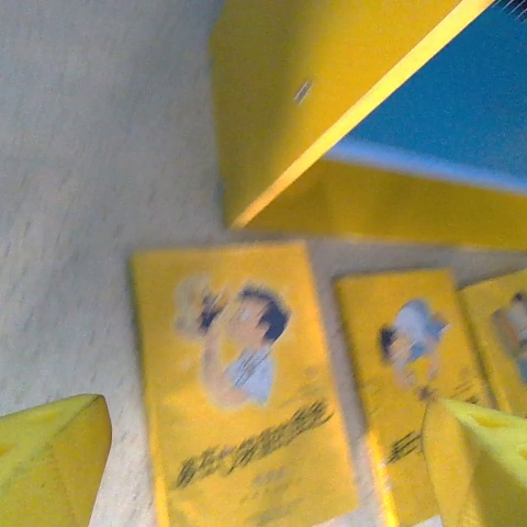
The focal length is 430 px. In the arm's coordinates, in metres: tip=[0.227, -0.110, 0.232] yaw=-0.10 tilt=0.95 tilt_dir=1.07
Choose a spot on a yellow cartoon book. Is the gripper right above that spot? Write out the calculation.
Yellow cartoon book: at (250, 449)
Where the gripper would land: (102, 425)
Offset right in the image ≈ 0.100 m
Offset up in the image ≈ -0.015 m
Image right, in the arm's axes = (cos(yaw), sin(yaw)) = (cos(-0.10), sin(-0.10)) = (0.995, -0.100)
Image up, in the arm's axes = (-sin(yaw), cos(yaw)) = (0.100, 0.995)
Move = offset right × image right + offset up × image up = 0.100 × (0.995, -0.100) + (-0.015) × (0.100, 0.995) = (0.098, -0.025) m
New position = tip + move = (0.227, -0.110) + (0.098, -0.025) = (0.325, -0.135) m
Distance to move = √(0.098² + (-0.025)²) = 0.101 m
Lined up (within 0.02 m)? 0.101 ≥ 0.02, so no
